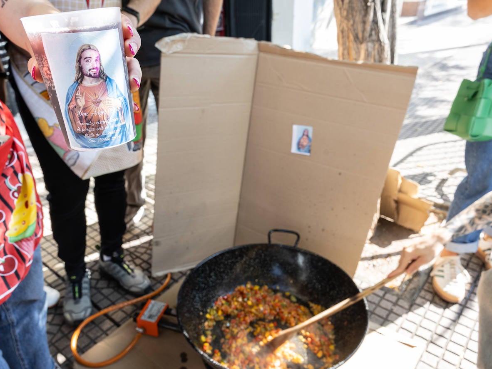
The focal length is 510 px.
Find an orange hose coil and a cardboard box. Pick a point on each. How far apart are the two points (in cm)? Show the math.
Orange hose coil: pixel (106, 311), depth ~ 140.6 cm
Cardboard box: pixel (255, 148), depth ~ 149.6 cm
Gap in the image plane ~ 61.8 cm
Depth gap = 149.6 - 140.6 = 9.0 cm
Total distance = sqrt(gap in the image plane**2 + depth gap**2) = sqrt(61.8**2 + 9.0**2) = 62.5 cm
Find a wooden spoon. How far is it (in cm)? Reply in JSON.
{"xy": [323, 314], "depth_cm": 118.3}
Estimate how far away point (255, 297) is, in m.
1.43
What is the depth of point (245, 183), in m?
1.57
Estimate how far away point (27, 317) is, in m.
1.06
